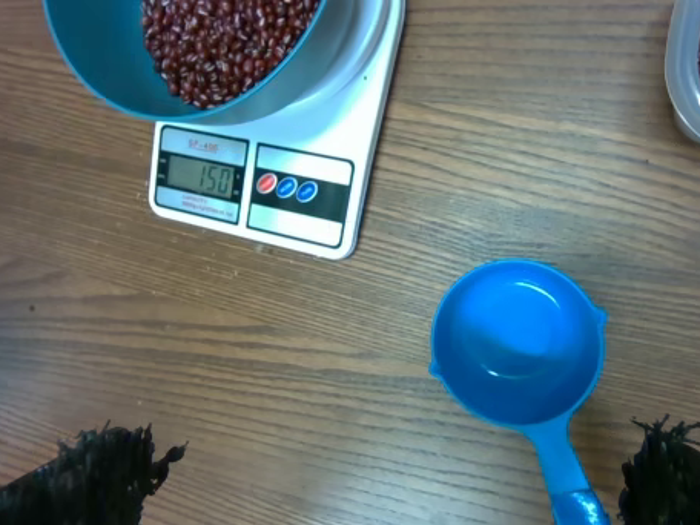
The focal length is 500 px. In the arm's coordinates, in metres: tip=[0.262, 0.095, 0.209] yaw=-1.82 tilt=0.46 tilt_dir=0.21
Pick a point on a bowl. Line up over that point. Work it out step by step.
Bowl: at (95, 25)
Where the gripper would land: (470, 329)
Error right in the image ≈ -0.208 m
Error up in the image ≈ 0.171 m
Image right, in the arm's axes = (cos(yaw), sin(yaw)) = (cos(-1.82), sin(-1.82)) = (-0.247, -0.969)
Image up, in the arm's axes = (-sin(yaw), cos(yaw)) = (0.969, -0.247)
Move = error right × image right + error up × image up = -0.208 × (-0.247, -0.969) + 0.171 × (0.969, -0.247) = (0.217, 0.159) m
Target = tip + move = (0.262, 0.095) + (0.217, 0.159) = (0.479, 0.254) m
Length of the move = √(0.217² + 0.159²) = 0.269 m
Lined up already (within 0.02 m)? 0.269 ≥ 0.02, so no
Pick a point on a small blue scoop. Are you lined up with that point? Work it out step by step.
Small blue scoop: at (518, 332)
Where the gripper would land: (470, 329)
Error right in the image ≈ 0.026 m
Error up in the image ≈ -0.003 m
Image right, in the arm's axes = (cos(yaw), sin(yaw)) = (cos(-1.82), sin(-1.82)) = (-0.247, -0.969)
Image up, in the arm's axes = (-sin(yaw), cos(yaw)) = (0.969, -0.247)
Move = error right × image right + error up × image up = 0.026 × (-0.247, -0.969) + (-0.003) × (0.969, -0.247) = (-0.009, -0.024) m
Target = tip + move = (0.262, 0.095) + (-0.009, -0.024) = (0.253, 0.071) m
Length of the move = √((-0.009)² + (-0.024)²) = 0.026 m
Lined up (within 0.02 m)? 0.026 ≥ 0.02, so no
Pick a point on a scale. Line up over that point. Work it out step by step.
Scale: at (263, 178)
Where the gripper would land: (470, 329)
Error right in the image ≈ -0.135 m
Error up in the image ≈ 0.092 m
Image right, in the arm's axes = (cos(yaw), sin(yaw)) = (cos(-1.82), sin(-1.82)) = (-0.247, -0.969)
Image up, in the arm's axes = (-sin(yaw), cos(yaw)) = (0.969, -0.247)
Move = error right × image right + error up × image up = -0.135 × (-0.247, -0.969) + 0.092 × (0.969, -0.247) = (0.122, 0.108) m
Target = tip + move = (0.262, 0.095) + (0.122, 0.108) = (0.384, 0.203) m
Length of the move = √(0.122² + 0.108²) = 0.163 m
Lined up already (within 0.02 m)? 0.163 ≥ 0.02, so no
